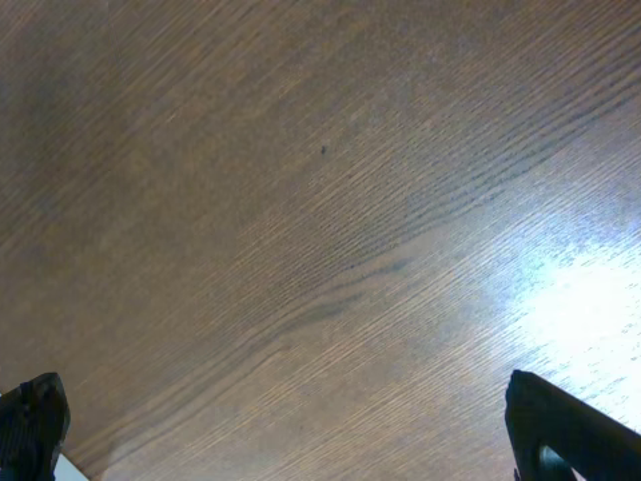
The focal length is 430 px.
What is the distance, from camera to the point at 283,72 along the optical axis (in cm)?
26.9

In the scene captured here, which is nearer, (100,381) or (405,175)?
(405,175)

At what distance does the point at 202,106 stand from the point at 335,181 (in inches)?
3.87

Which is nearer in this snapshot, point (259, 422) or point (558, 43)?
point (558, 43)

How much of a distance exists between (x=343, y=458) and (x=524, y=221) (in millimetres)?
207

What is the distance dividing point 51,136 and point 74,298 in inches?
4.44

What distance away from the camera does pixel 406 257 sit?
29.2cm

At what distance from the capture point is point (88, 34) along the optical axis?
0.260 metres

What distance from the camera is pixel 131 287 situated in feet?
0.954

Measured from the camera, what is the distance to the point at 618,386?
313 mm

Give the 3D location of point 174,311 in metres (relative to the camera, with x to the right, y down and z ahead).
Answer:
(-0.103, 0.050, 0.295)

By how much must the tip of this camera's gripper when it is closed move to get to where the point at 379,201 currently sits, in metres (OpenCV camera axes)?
(0.048, -0.060, 0.191)

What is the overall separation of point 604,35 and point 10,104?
373mm

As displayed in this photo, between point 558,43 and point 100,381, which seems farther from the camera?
point 100,381

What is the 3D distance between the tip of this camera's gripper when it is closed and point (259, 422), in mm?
241

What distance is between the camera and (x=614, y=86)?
0.276m

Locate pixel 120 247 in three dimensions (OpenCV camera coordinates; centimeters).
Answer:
(-13.7, 0.5, 28.5)

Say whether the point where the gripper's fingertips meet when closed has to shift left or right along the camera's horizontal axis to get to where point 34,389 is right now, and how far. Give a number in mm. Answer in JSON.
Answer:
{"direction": "left", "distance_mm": 45}

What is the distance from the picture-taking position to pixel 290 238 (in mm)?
288

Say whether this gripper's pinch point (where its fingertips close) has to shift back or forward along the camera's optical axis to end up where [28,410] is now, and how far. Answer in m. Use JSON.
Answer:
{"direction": "back", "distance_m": 0.019}

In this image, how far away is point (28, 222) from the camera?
0.280 m

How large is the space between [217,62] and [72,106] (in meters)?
0.100

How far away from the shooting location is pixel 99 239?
0.284 metres

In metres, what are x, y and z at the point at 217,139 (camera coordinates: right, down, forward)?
(-0.067, -0.065, 0.275)

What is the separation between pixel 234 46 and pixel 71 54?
107mm
